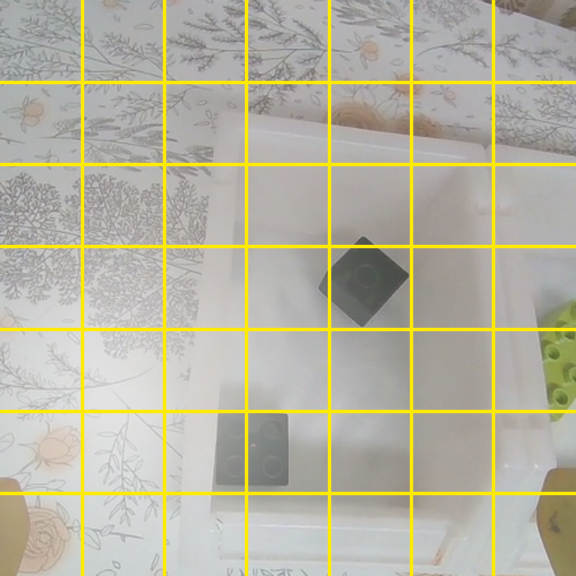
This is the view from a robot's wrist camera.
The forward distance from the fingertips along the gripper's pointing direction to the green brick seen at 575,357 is 16cm.
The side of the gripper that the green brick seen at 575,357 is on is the right.
